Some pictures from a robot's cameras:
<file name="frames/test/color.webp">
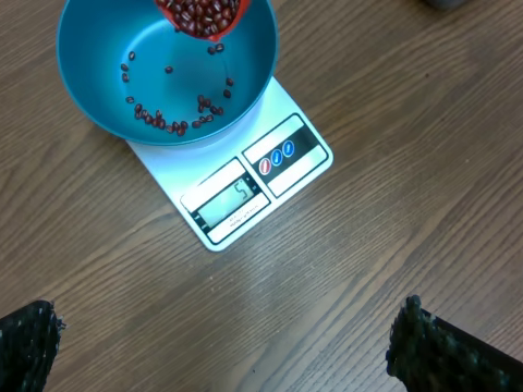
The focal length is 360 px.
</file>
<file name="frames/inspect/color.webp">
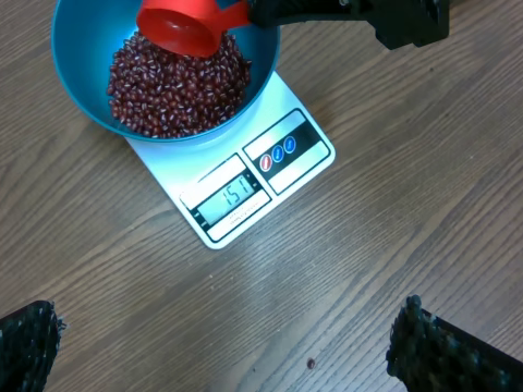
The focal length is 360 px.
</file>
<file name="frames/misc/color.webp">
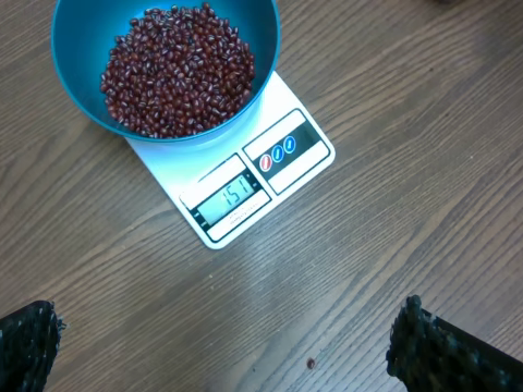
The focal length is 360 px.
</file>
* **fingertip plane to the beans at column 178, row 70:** 255 mm
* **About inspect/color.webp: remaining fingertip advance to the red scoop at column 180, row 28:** 216 mm
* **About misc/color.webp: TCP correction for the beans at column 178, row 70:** left: 47 mm; up: 35 mm
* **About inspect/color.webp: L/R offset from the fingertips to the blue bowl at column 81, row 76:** left: 119 mm
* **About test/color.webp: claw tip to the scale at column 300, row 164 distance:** 266 mm
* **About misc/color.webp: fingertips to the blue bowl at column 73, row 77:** left: 120 mm; up: 36 mm; forward: 209 mm
